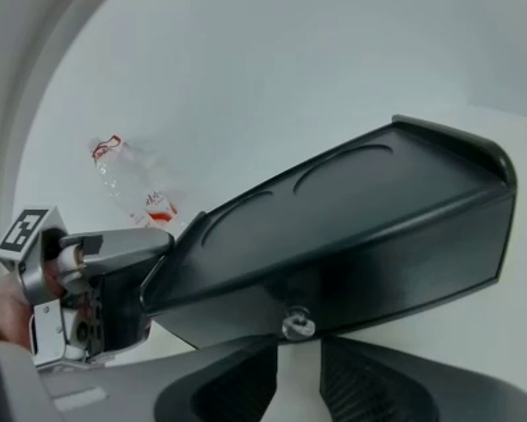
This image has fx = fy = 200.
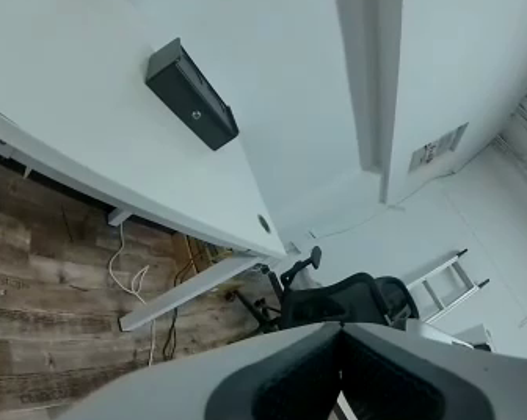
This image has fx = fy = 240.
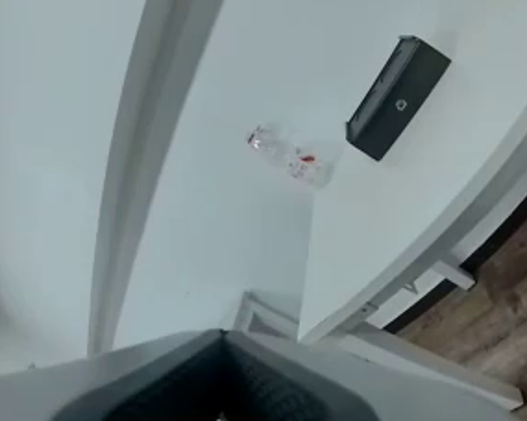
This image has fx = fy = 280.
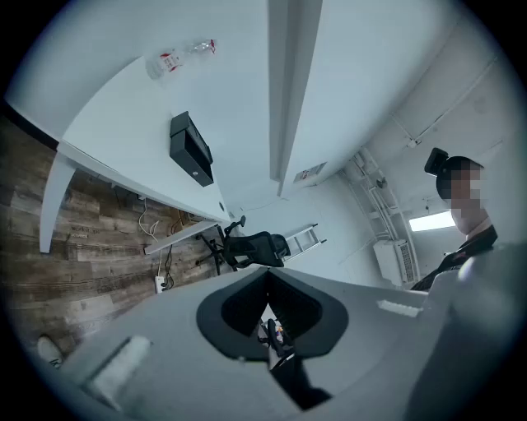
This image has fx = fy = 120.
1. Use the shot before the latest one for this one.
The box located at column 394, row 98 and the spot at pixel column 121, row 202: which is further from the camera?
spot at pixel column 121, row 202
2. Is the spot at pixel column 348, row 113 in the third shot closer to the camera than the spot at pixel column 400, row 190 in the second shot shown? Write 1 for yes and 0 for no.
1
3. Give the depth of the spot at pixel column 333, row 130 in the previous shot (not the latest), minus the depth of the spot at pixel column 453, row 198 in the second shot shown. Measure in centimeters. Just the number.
-92.4
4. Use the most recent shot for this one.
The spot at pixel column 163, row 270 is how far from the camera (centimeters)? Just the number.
81.0
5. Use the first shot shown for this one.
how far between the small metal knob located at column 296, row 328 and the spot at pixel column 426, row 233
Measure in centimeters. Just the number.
8.2
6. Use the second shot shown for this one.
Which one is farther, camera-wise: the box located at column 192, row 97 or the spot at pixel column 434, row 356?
box located at column 192, row 97
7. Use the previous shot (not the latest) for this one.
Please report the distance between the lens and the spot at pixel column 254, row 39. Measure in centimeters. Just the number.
74.2
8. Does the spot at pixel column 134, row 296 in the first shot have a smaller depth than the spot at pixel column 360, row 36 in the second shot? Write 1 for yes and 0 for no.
1
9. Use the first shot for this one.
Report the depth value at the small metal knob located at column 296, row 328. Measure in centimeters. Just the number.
9.8
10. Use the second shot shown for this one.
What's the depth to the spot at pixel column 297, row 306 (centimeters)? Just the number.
124.1
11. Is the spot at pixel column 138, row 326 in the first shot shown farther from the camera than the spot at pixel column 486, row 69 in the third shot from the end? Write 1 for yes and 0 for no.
0
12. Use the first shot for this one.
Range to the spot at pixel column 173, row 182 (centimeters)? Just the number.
43.1
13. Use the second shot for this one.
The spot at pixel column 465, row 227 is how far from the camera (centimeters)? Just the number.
163.9
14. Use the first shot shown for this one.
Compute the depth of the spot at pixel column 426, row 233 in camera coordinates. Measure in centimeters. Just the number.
6.3
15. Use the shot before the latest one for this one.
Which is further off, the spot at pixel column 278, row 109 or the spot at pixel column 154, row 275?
spot at pixel column 154, row 275
